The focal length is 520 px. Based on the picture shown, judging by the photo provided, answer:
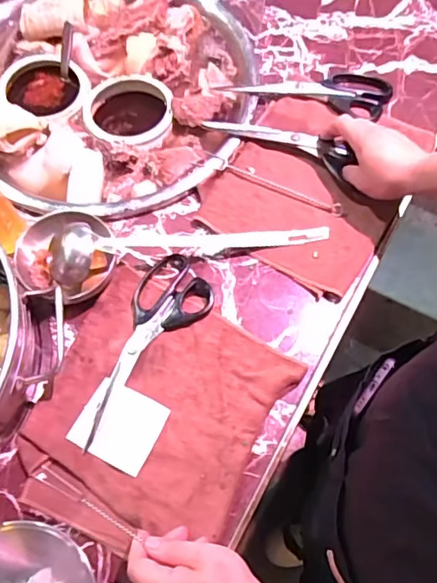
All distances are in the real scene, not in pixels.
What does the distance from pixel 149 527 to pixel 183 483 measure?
5.5cm

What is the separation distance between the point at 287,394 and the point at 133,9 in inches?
25.27

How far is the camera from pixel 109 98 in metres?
0.774

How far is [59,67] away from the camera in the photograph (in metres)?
0.796

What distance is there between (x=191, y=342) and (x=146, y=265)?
12.0 centimetres

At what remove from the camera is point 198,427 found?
560 millimetres

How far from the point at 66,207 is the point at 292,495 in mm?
946

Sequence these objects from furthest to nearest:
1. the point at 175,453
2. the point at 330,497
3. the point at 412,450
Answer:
the point at 175,453 → the point at 330,497 → the point at 412,450

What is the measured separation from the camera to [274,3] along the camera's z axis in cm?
83.6

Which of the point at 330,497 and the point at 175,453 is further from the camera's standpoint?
the point at 175,453

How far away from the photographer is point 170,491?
533 mm

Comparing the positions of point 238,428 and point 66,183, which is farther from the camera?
point 66,183

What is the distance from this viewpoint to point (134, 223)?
0.672 meters

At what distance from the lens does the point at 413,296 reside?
1522mm

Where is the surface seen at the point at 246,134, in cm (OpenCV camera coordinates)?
(3.7, -20.7, 71.0)

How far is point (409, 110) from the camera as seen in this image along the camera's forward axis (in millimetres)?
749

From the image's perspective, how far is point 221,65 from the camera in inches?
30.77

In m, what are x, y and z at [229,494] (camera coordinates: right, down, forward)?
(0.012, 0.214, 0.534)

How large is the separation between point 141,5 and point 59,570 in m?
0.793

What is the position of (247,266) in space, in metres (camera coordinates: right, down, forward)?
(0.035, -0.030, 0.649)

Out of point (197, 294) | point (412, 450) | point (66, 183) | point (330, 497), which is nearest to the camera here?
point (412, 450)

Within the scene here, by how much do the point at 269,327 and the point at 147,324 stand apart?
14.4cm
